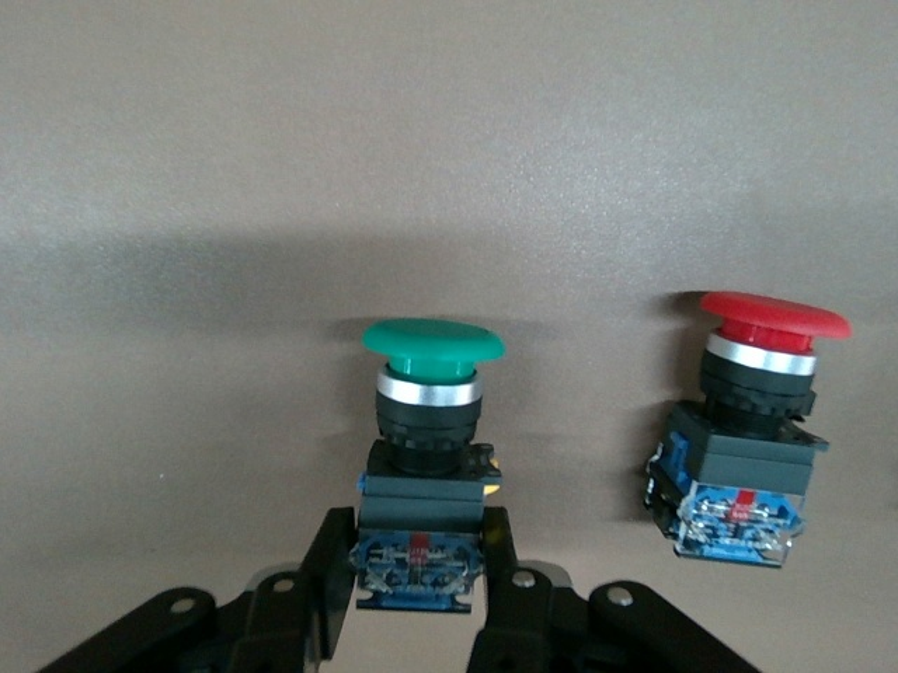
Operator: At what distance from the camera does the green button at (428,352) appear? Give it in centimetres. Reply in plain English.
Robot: The camera sees the green button at (428,352) at a depth of 13.9 centimetres.
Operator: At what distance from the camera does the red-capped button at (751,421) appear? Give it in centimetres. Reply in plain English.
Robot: The camera sees the red-capped button at (751,421) at a depth of 15.3 centimetres.
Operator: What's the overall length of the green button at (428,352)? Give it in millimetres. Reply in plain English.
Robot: Taking its longest dimension, the green button at (428,352) measures about 36 millimetres.
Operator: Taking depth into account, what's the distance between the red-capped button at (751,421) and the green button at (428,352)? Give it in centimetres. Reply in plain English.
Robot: Measured in 3D, the distance from the red-capped button at (751,421) to the green button at (428,352) is 9.4 centimetres.
